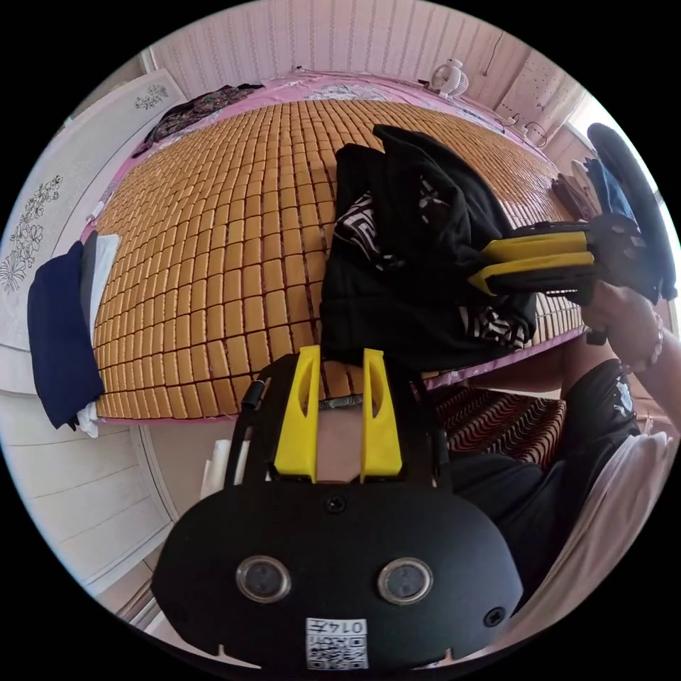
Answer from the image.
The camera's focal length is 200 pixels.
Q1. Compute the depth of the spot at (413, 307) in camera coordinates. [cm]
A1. 23 cm

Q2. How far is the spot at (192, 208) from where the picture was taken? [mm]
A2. 263 mm

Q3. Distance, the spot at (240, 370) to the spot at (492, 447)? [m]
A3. 0.50 m

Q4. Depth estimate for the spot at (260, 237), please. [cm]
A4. 25 cm

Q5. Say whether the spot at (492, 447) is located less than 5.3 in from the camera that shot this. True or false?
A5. False

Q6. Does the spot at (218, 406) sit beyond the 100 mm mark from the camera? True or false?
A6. True

